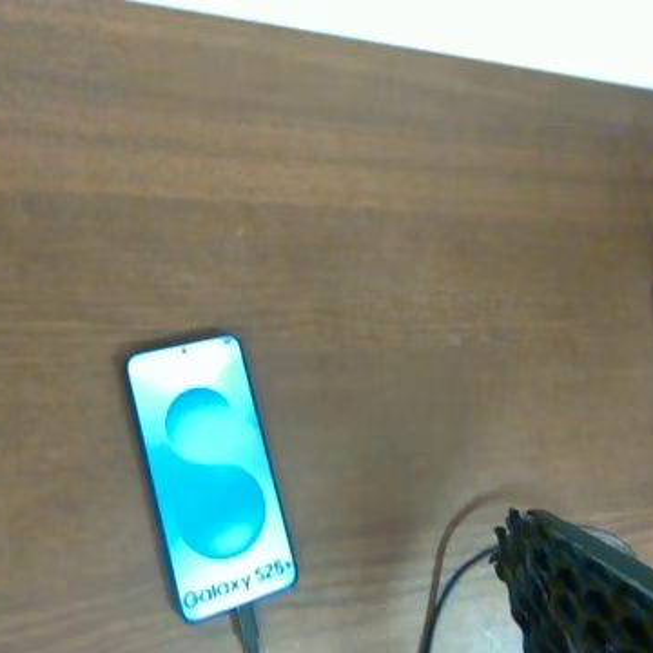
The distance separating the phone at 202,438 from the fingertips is 26.1 cm.
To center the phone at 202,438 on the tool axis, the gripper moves 2.4 cm to the left and 14.3 cm down.
